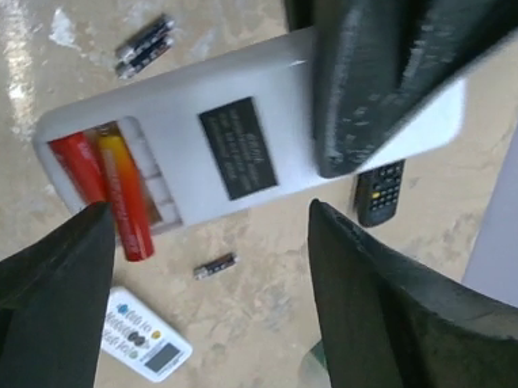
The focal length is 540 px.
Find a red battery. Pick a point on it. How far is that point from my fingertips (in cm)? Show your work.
Where the fingertips would meet: at (210, 209), depth ≈ 14.9 cm
Red battery: at (80, 171), depth ≈ 16.2 cm
Forward = object depth - fingertip depth = 16.2 - 14.9 = 1.3 cm
Right of the fingertips ≈ -4.0 cm
Down from the fingertips ≈ -1.0 cm
Straight-line distance = √(forward² + right² + down²) = √(1.3² + (-4.0)² + (-1.0)²) = 4.3 cm
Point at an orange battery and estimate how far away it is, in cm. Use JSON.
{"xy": [122, 198], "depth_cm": 16.6}
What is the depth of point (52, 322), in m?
0.09
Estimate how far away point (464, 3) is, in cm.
13.6
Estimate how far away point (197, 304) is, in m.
0.51
